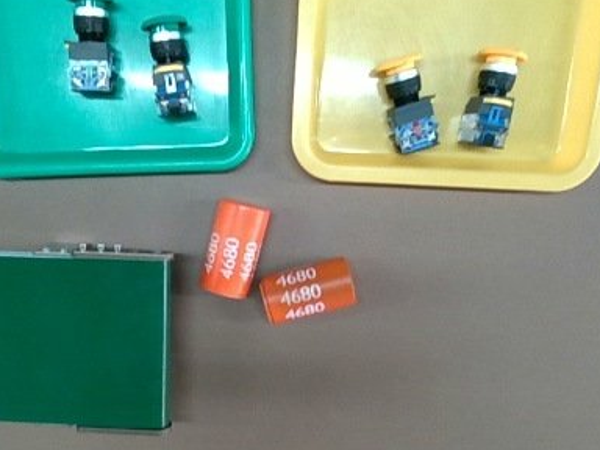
- If this photo were cropped to just its right half, would most of the green tray located at 28,127 survive the crop?
a) yes b) no
- b) no
- Would the green tray located at 28,127 survive a crop that discards the left half of the image?
a) yes b) no
- b) no
